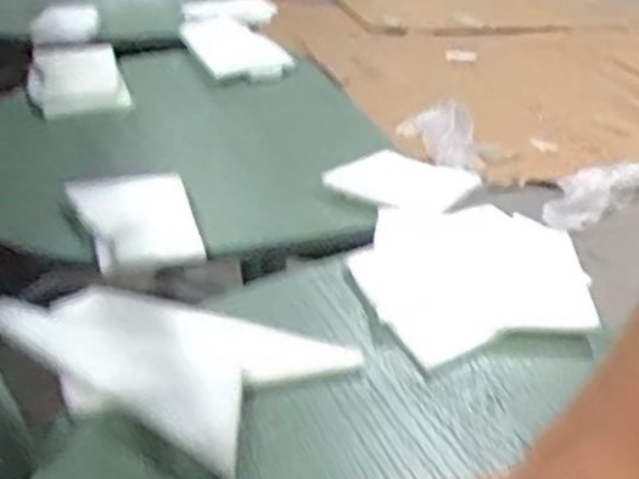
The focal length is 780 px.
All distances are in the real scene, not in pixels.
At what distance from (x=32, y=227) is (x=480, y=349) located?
46.2cm

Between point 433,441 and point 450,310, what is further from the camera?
point 450,310

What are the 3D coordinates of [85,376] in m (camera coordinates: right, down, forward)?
(-0.142, 0.083, 0.476)

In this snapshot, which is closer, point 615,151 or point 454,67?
point 615,151

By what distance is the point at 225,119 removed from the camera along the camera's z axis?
0.92m

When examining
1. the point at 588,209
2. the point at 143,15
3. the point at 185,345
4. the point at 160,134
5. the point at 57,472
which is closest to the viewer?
the point at 57,472

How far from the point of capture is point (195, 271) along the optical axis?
0.58m

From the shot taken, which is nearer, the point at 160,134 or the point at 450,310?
the point at 450,310

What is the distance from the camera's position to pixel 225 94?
900 mm

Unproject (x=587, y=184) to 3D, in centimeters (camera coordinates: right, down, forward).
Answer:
(59.7, -12.4, 171.7)

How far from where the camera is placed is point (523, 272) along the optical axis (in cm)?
58.3

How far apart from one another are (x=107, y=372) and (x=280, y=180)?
1.873 feet

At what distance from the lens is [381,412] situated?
1.601 feet

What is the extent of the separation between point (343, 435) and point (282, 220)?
611mm

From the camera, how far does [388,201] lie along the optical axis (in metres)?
0.64

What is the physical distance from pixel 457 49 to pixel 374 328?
2.43 metres

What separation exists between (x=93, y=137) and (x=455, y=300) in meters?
0.46

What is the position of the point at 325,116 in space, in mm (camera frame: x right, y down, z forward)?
(8, -161, 1018)

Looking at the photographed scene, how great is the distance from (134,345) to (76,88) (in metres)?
0.46

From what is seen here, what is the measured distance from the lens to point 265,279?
0.58 m

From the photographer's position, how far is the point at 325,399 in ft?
1.61

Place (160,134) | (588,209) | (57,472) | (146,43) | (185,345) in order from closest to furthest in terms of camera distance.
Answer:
(57,472) → (185,345) → (160,134) → (146,43) → (588,209)

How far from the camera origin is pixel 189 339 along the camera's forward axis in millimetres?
510
